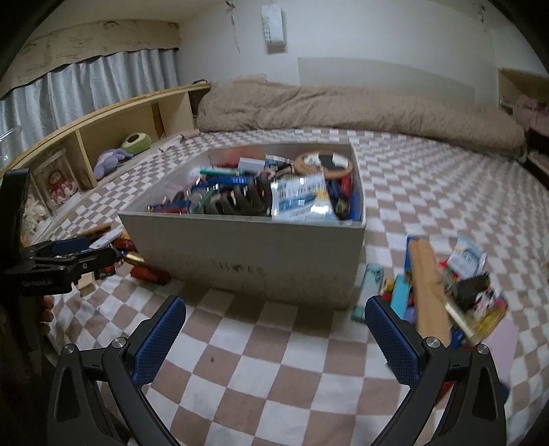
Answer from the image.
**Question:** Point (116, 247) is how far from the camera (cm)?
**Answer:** 31.8 cm

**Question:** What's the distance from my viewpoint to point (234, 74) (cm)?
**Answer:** 106.0 cm

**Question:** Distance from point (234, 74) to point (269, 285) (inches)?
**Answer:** 55.4 in

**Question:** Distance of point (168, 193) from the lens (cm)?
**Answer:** 32.7 cm

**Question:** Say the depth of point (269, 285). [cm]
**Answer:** 22.1 cm

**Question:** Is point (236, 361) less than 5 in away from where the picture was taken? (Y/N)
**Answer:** N

